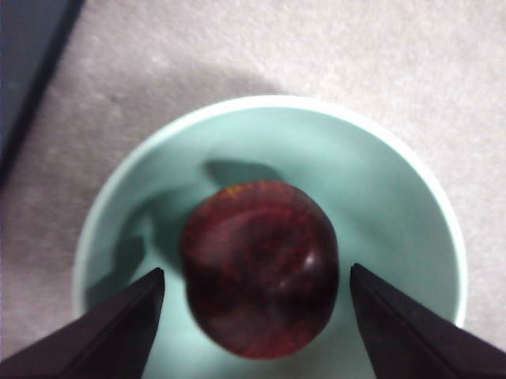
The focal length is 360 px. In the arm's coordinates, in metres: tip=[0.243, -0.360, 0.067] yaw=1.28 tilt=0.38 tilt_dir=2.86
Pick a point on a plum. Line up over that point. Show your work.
Plum: pixel (260, 269)
Where the gripper would land: (261, 276)
Offset right in the picture: about 0.000 m
Offset up in the picture: about 0.005 m
Picture right, in the arm's axes = (cos(yaw), sin(yaw)) = (cos(1.28), sin(1.28)) = (0.287, 0.958)
Picture up, in the arm's axes = (-sin(yaw), cos(yaw)) = (-0.958, 0.287)
Move = offset right * picture right + offset up * picture up = 0.000 * (0.287, 0.958) + 0.005 * (-0.958, 0.287) = (-0.005, 0.001) m
Goal = tip + move = (0.243, -0.360) + (-0.005, 0.001) = (0.238, -0.359) m
Distance to move = sqrt((-0.005)^2 + 0.001^2) = 0.005 m
Lined up before the move (within 0.02 m)? 0.005 < 0.02, so yes
